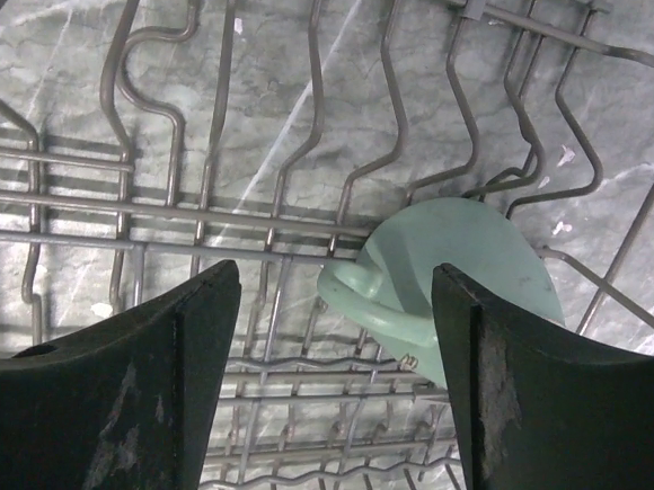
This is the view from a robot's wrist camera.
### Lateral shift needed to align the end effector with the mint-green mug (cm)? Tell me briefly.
Approximately 1.4 cm right.

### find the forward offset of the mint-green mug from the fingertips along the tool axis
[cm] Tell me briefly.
Roughly 0.8 cm.

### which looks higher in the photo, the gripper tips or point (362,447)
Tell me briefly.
In the photo, the gripper tips appear higher than point (362,447).

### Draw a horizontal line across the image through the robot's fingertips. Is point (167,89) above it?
Yes.

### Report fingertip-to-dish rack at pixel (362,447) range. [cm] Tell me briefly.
roughly 17.4 cm

